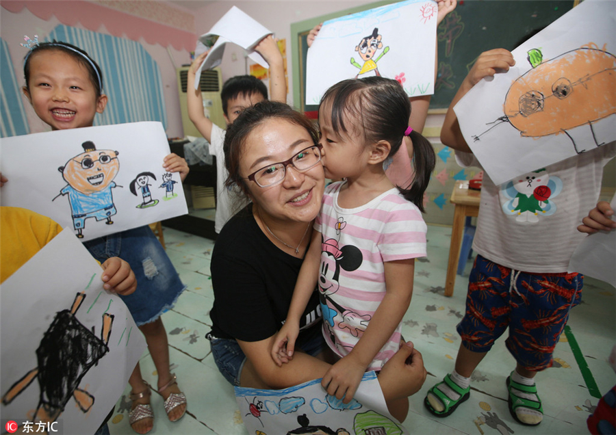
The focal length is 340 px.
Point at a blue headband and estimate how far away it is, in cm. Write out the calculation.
Pixel: (60, 44)
Opposite edges: (23, 38), (100, 74)
Size in the image = √((100 − 23)² + (74 − 38)²) = 85 px
Actual size ≈ 16.2 cm
Depth = focal length × actual size / size in the image = 340 × 16.2 / 85 = 64.8 cm
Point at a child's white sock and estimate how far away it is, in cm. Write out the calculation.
Pixel: (522, 410)
Opposite edges: (516, 370), (532, 424)
Size in the image = √((532 − 516)² + (424 − 370)²) = 56 px
Actual size ≈ 12.4 cm
Depth = focal length × actual size / size in the image = 340 × 12.4 / 56 = 75.3 cm
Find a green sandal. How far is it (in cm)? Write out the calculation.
Pixel: (522, 401)
Opposite edges: (509, 375), (536, 425)
Size in the image = √((536 − 509)² + (425 − 375)²) = 57 px
Actual size ≈ 12.6 cm
Depth = focal length × actual size / size in the image = 340 × 12.6 / 57 = 75.2 cm
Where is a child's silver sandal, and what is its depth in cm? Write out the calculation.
Pixel: (173, 398)
Opposite edges: (172, 375), (177, 420)
Size in the image = √((177 − 172)² + (420 − 375)²) = 45 px
Actual size ≈ 10.9 cm
Depth = focal length × actual size / size in the image = 340 × 10.9 / 45 = 82.4 cm
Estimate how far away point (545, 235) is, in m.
0.66
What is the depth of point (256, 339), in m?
0.58
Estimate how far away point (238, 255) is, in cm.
59.2
